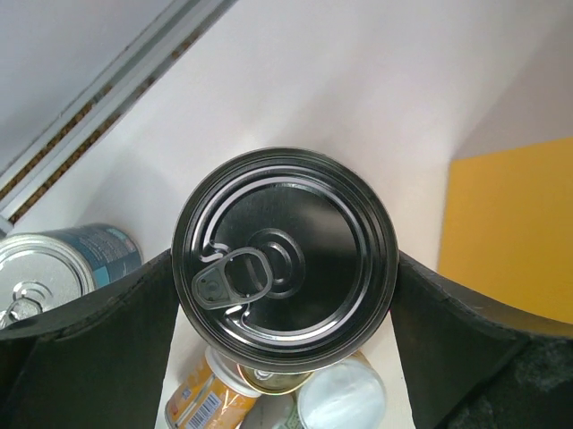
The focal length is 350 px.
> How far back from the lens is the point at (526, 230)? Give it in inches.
Around 10.4 inches.
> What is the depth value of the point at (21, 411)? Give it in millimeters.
Maybe 61 millimeters.
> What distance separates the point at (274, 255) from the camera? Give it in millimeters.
Around 135 millimeters.
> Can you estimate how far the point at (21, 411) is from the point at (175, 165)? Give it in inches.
12.2 inches or so.
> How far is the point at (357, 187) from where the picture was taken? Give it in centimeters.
That's 12.6 centimeters.
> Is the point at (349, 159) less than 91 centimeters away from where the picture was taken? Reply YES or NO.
YES
